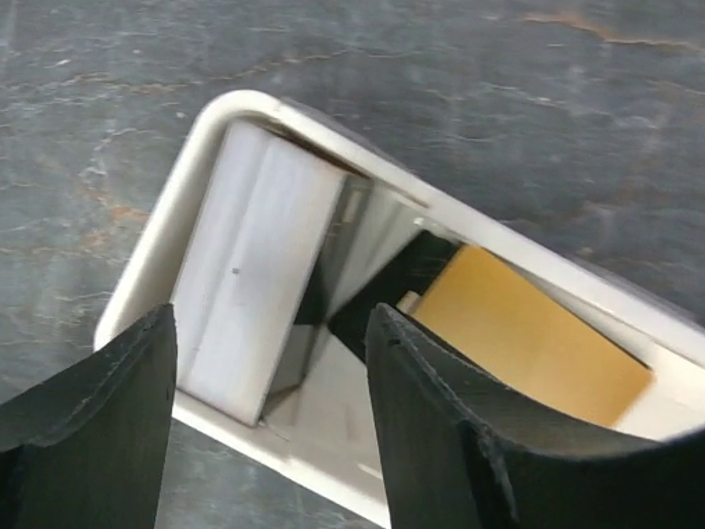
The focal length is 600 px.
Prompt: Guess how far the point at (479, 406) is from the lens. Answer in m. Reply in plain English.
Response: Measured from the camera, the point at (479, 406) is 0.087m away.

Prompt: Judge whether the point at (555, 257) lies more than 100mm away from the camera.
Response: Yep

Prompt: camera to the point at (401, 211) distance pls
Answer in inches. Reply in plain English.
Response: Seen from the camera, the point at (401, 211) lies at a depth of 9.0in.

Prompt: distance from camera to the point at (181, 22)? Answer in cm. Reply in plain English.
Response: In camera coordinates, the point at (181, 22) has a depth of 21.8cm.

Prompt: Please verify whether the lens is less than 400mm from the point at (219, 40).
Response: Yep

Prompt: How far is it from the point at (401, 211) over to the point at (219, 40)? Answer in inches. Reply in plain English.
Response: The 3D distance between the point at (401, 211) and the point at (219, 40) comes to 3.7in.

